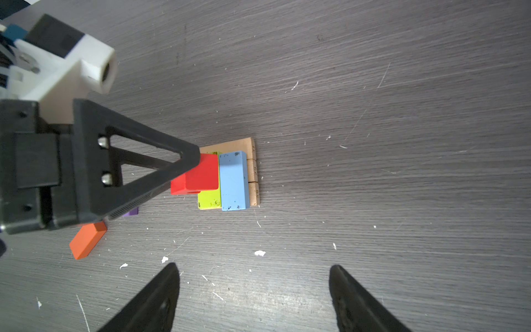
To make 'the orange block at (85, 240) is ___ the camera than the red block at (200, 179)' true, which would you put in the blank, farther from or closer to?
Farther from
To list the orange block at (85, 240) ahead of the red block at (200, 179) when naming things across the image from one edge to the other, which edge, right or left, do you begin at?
Left
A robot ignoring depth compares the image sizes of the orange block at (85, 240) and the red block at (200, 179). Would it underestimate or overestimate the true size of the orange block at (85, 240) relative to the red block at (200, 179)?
Underestimate
